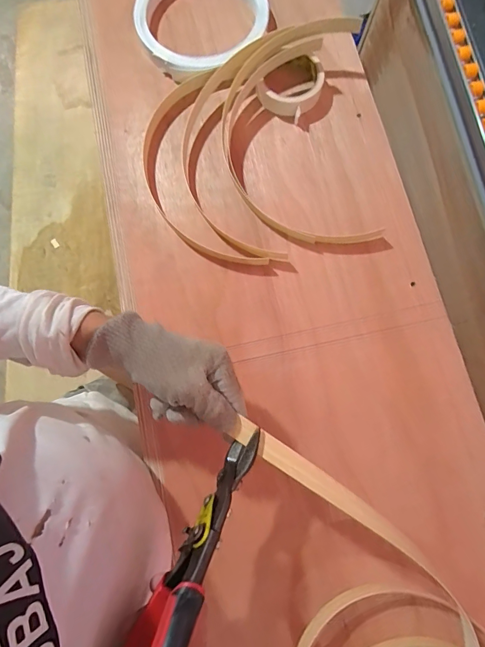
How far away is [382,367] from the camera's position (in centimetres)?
45.5

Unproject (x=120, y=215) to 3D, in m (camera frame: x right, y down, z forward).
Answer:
(-0.164, -0.145, 0.498)

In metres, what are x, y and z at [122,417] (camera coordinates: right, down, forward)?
(-0.164, 0.128, 0.506)

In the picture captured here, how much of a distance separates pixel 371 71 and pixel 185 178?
1.09 metres

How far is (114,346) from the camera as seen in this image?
31.6 cm

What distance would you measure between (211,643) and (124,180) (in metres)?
0.56

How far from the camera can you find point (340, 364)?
1.506 ft

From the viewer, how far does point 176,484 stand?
0.43m

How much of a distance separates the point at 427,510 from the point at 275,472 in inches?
7.14

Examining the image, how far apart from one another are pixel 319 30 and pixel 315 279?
344mm

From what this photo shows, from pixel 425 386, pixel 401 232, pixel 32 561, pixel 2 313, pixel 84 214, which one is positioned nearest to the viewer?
pixel 32 561

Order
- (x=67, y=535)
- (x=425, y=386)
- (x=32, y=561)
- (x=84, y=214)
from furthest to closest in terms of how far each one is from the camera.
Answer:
(x=84, y=214) > (x=425, y=386) > (x=67, y=535) > (x=32, y=561)

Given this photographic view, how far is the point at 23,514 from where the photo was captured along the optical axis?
24.4 cm

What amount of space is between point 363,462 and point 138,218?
1.383 feet

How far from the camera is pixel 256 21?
53.4cm

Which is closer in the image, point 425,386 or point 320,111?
point 425,386

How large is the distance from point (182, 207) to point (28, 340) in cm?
27.0

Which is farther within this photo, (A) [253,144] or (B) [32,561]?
(A) [253,144]

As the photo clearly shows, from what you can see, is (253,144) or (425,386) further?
(253,144)

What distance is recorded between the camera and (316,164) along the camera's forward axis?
521 mm

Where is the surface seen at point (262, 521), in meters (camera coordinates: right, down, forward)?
(0.023, 0.228, 0.426)

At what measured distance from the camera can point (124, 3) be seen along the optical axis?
0.58m

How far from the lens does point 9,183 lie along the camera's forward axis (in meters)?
1.53
